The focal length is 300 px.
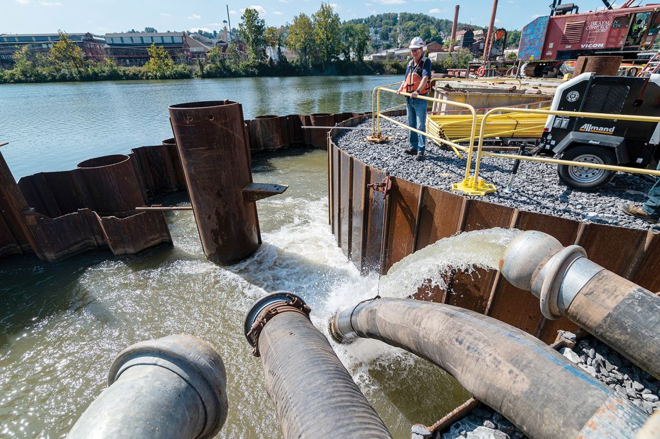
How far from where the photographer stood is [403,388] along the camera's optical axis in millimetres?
4586

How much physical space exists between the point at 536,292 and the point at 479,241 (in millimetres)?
1242

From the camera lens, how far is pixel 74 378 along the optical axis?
479 cm

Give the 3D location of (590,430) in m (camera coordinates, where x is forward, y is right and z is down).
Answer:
(1.81, 1.57, 1.27)

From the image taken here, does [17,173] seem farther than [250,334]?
Yes

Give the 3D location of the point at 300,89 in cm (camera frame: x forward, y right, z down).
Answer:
(4503, -448, -1937)

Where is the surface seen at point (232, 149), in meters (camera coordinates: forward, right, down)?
(6.10, -1.96, -1.41)

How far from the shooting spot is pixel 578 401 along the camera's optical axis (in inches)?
76.9

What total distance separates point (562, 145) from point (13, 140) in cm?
2653

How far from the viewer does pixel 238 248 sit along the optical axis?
279 inches

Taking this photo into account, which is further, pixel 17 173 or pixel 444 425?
pixel 17 173

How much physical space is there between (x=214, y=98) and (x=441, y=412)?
127ft

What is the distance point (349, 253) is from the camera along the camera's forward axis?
7164mm

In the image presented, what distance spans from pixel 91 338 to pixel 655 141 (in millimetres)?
10003

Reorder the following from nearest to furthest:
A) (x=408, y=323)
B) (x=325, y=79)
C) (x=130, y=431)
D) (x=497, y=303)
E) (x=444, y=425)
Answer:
(x=130, y=431) → (x=444, y=425) → (x=408, y=323) → (x=497, y=303) → (x=325, y=79)

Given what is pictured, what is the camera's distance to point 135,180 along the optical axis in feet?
26.3

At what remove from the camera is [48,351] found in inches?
208

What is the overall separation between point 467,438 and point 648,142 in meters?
5.34

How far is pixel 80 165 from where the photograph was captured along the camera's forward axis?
25.8ft

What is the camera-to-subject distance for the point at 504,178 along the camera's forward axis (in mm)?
5730

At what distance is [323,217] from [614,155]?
6.94 meters

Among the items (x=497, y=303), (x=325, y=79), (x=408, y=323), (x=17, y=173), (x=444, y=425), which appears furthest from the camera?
(x=325, y=79)

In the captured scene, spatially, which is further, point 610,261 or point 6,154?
point 6,154
